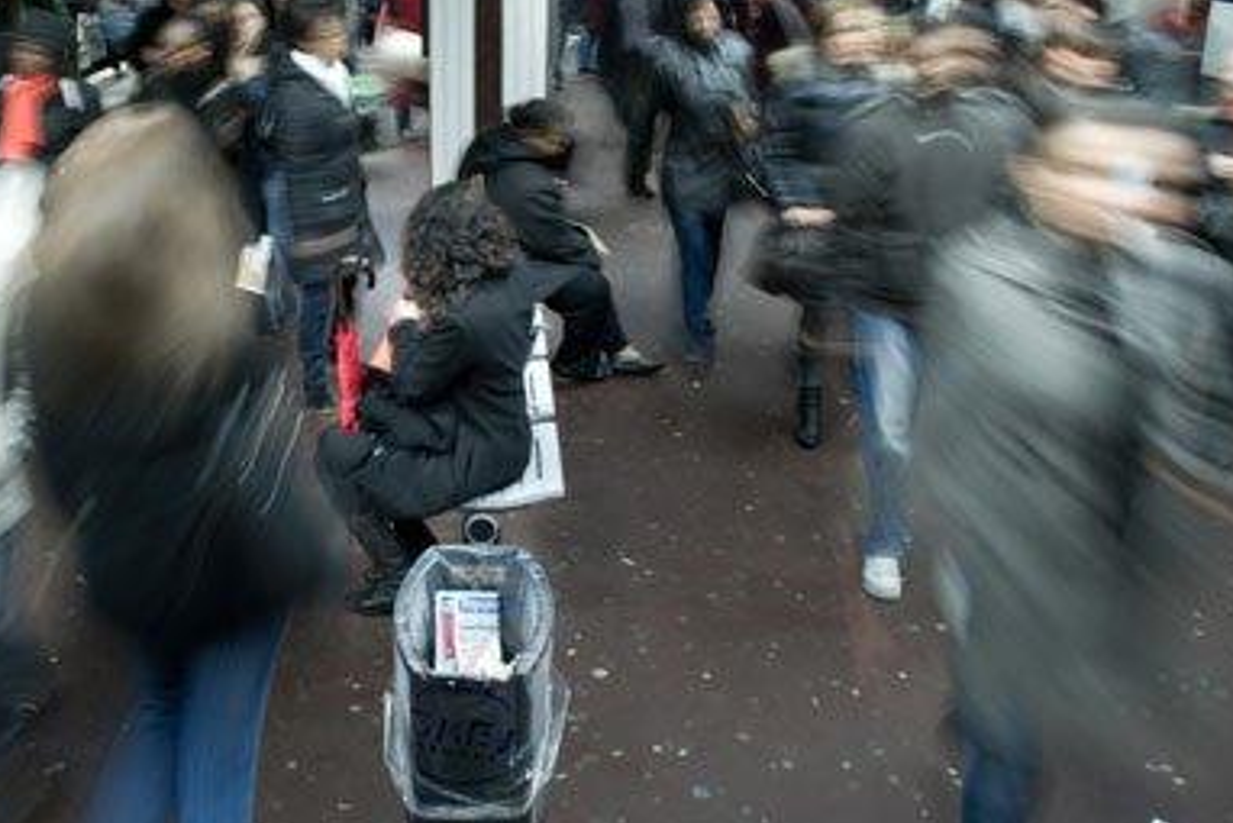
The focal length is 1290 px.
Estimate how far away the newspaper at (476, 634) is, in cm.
258.0
